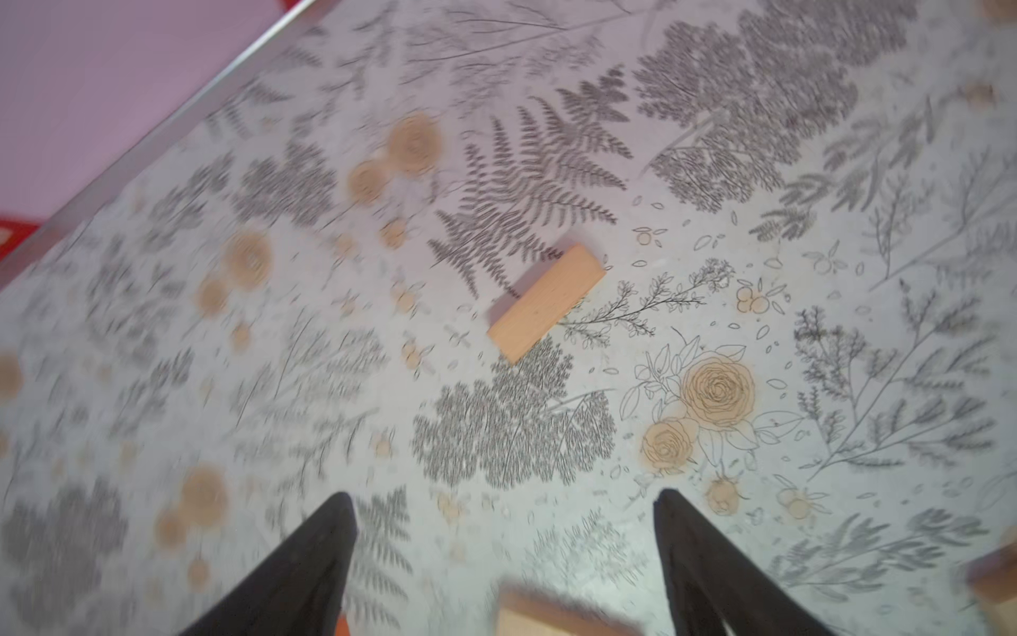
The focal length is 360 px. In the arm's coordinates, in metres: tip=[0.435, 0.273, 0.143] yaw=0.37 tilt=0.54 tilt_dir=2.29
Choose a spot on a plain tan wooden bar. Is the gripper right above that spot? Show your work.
Plain tan wooden bar: at (573, 274)
Spot straight below the gripper: (546, 407)
Gap right in the image ~ 0.017 m
Gap up in the image ~ 0.076 m
Image right, in the arm's axes = (cos(yaw), sin(yaw)) = (cos(0.37), sin(0.37)) = (0.932, 0.362)
Image up, in the arm's axes = (-sin(yaw), cos(yaw)) = (-0.362, 0.932)
Move = gap right * image right + gap up * image up = 0.017 * (0.932, 0.362) + 0.076 * (-0.362, 0.932) = (-0.012, 0.077) m
Target = tip + move = (0.435, 0.273) + (-0.012, 0.077) = (0.423, 0.350) m
Length of the move = sqrt((-0.012)**2 + 0.077**2) = 0.078 m
Lined up (within 0.02 m)? 0.078 >= 0.02, so no
